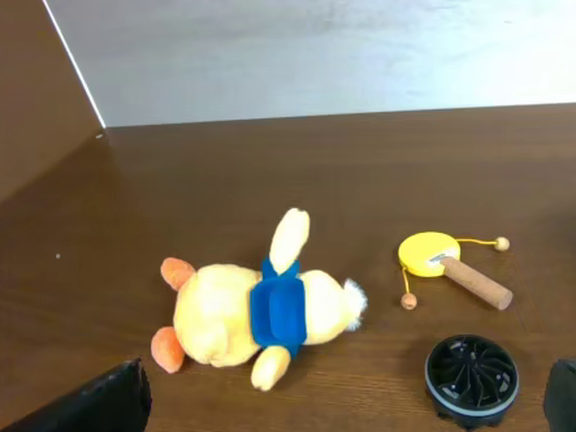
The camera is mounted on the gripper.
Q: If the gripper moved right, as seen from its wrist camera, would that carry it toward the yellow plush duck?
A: no
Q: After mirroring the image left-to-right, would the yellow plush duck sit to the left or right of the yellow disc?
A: right
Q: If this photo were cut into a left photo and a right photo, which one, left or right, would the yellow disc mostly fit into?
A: right
